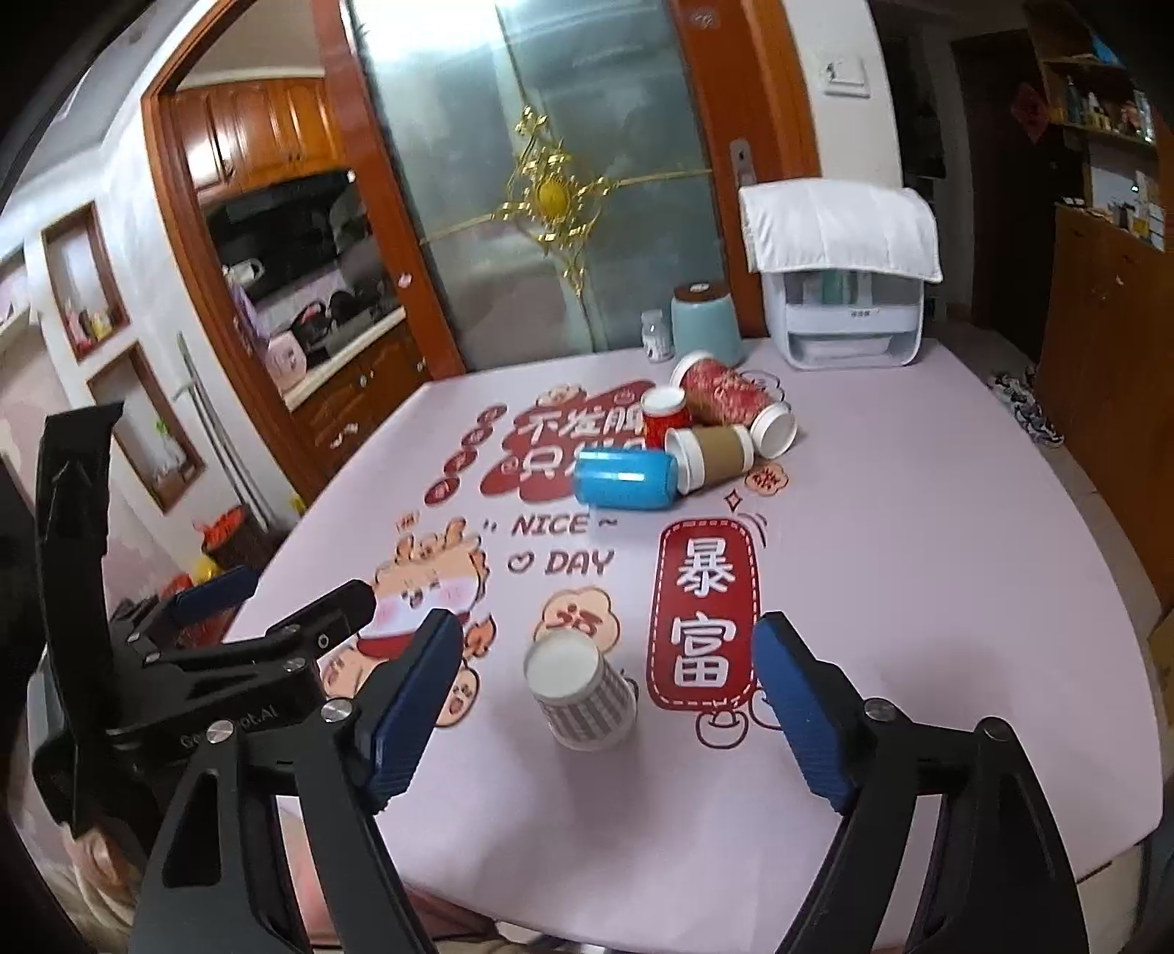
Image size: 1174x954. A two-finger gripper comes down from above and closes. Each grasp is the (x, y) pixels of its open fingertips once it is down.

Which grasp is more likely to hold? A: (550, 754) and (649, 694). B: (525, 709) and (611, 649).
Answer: B

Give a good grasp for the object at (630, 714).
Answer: [[528, 716], [621, 659]]

